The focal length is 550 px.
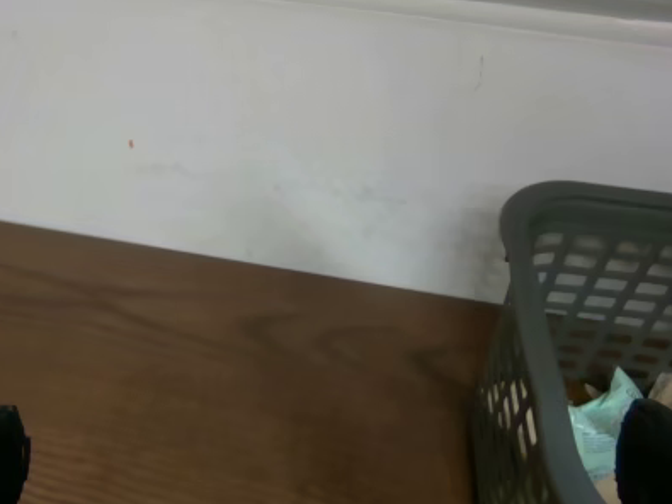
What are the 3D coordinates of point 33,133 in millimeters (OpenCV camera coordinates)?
(-361, -141, 625)

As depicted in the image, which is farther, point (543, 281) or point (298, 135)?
point (298, 135)

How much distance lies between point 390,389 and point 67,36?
508 mm

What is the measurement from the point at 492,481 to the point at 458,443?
0.105 m

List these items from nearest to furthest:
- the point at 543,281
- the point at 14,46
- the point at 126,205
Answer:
the point at 543,281 < the point at 14,46 < the point at 126,205

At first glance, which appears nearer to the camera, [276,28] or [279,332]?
[276,28]

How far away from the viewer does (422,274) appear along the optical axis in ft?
2.342

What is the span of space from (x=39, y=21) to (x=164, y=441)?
0.444 metres

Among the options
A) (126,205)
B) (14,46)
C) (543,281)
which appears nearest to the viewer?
(543,281)

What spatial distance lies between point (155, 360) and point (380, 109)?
0.370 metres

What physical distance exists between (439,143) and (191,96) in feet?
0.861

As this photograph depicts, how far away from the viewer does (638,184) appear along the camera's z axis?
58.1 cm

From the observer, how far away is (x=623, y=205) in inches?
17.91

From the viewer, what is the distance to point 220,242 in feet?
2.357

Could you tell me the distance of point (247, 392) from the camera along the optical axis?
60.5 cm

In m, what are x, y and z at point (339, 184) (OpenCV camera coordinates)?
(0.002, -0.076, 0.625)

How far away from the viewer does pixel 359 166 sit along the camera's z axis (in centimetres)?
60.5

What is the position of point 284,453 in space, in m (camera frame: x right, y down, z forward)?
(-0.053, 0.204, 0.561)

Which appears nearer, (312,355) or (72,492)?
(72,492)

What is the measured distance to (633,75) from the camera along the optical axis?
1.650 feet

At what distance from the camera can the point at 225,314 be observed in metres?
0.675

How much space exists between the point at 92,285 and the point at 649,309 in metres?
0.613

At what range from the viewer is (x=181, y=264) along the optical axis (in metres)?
0.723
